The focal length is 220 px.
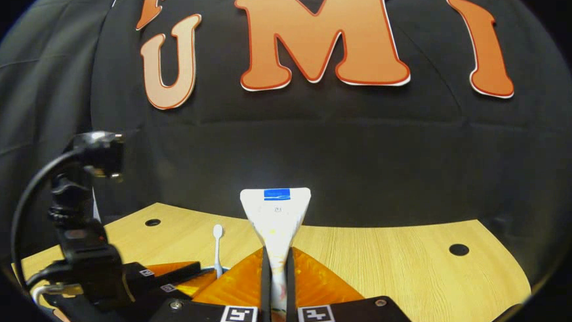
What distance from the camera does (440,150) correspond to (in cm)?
36.0

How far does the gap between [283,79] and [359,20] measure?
223mm

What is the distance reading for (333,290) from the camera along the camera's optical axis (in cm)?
8.3

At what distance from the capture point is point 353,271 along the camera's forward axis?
0.342m

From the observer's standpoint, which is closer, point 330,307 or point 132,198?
point 330,307

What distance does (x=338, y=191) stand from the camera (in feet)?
1.541

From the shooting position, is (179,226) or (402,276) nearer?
(402,276)

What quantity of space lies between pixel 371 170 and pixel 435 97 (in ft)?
0.749

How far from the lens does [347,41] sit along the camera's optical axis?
334mm

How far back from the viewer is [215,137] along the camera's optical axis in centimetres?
51.4

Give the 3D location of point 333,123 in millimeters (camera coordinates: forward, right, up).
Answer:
(414, 98, 85)

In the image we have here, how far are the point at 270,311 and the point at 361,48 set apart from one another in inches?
17.41

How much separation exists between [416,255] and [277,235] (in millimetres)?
398

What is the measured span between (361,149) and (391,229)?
0.831 ft

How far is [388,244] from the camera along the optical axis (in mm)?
405

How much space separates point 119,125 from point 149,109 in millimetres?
185

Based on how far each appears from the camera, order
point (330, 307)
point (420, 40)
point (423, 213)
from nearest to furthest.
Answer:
point (330, 307)
point (420, 40)
point (423, 213)

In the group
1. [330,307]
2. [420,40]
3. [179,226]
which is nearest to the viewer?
[330,307]

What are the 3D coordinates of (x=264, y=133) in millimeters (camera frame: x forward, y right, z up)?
(469, -48, 72)

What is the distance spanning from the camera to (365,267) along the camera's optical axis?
34.8 cm

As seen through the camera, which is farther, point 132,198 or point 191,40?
point 132,198

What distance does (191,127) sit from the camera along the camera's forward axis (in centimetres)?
53.1

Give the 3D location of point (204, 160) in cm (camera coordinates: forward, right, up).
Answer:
(55.1, -22.4, 0.3)
